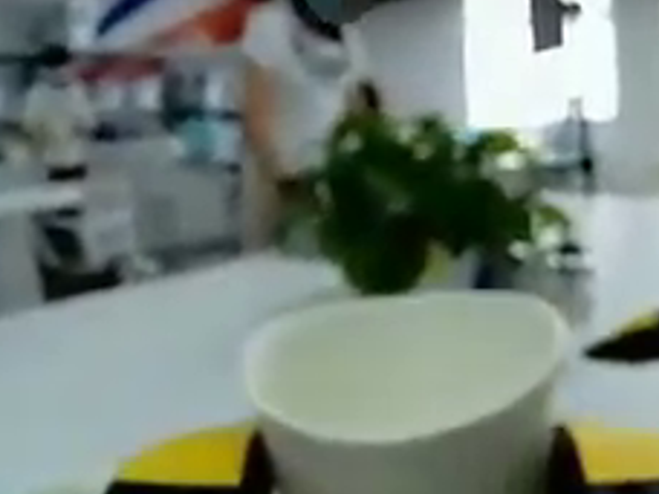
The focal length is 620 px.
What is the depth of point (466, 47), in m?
6.40
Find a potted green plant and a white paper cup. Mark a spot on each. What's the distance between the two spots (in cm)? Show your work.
Potted green plant: at (411, 200), depth ≈ 74.5 cm
White paper cup: at (406, 489), depth ≈ 8.1 cm
Difference across the image ≈ 2.0 cm
Depth difference = 74.5 - 8.1 = 66.4 cm
Total distance = √(difference across the image² + depth difference²) = √(2.0² + 66.4²) = 66.4 cm
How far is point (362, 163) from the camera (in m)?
0.78
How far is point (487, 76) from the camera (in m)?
6.34
